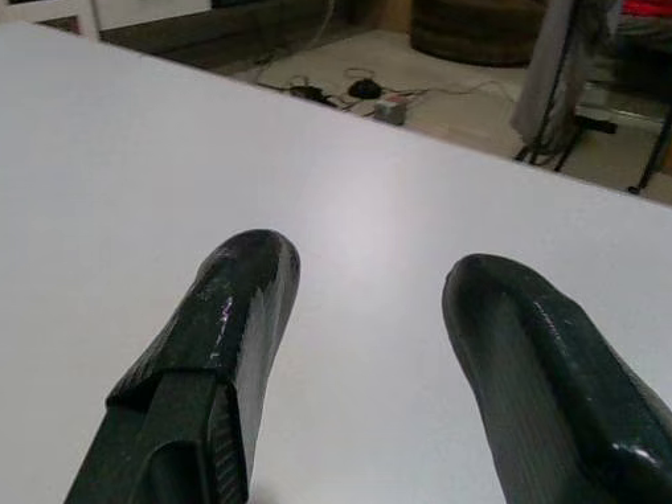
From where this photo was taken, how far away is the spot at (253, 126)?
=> About 358 mm
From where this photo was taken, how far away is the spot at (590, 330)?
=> About 67 mm
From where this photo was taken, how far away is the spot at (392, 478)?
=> About 149 mm
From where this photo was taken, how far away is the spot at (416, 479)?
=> About 149 mm
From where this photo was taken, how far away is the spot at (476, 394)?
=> About 86 mm
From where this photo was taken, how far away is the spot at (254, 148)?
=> About 329 mm
